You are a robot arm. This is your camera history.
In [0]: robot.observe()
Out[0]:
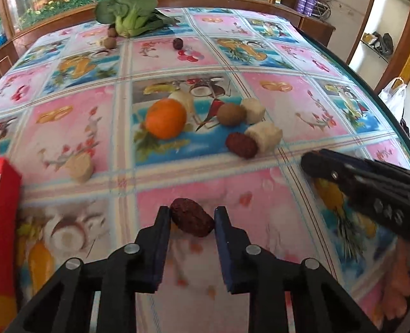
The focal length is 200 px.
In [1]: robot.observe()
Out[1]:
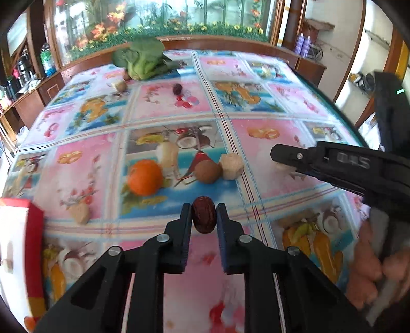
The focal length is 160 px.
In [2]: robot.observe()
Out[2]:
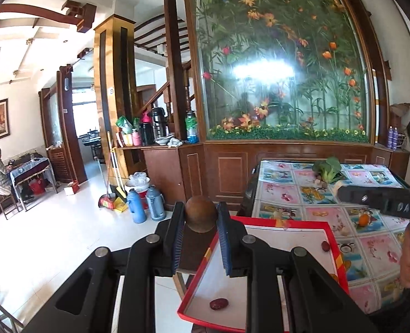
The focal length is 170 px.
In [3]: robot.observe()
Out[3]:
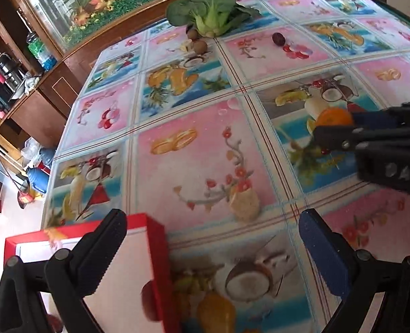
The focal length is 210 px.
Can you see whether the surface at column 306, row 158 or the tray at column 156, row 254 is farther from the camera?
The surface at column 306, row 158, it's more distant.

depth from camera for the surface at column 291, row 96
Somewhere near 188 mm.

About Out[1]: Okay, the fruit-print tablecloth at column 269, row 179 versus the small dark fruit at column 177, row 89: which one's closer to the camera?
The fruit-print tablecloth sits closer.

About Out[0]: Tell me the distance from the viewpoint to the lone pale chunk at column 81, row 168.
Maybe 128 mm.

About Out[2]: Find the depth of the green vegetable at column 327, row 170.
Around 519 mm.

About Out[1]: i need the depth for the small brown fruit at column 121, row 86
The depth is 251 mm.

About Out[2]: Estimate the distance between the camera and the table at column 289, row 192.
That's 512 mm.

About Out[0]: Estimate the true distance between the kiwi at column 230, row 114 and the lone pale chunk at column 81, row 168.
Best guess: 131 mm.

